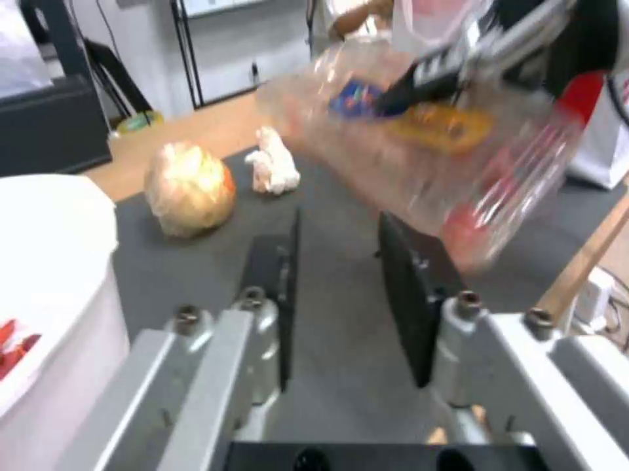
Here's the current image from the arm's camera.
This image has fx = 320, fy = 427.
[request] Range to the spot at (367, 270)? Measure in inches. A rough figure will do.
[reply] 11 inches
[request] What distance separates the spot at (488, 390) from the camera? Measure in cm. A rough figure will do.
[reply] 7 centimetres
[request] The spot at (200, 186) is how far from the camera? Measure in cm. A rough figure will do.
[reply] 30 centimetres
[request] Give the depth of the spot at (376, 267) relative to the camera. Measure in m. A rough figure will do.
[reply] 0.27 metres
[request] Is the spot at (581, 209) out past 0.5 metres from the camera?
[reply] no
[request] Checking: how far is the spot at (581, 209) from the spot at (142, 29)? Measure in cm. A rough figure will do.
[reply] 288 centimetres
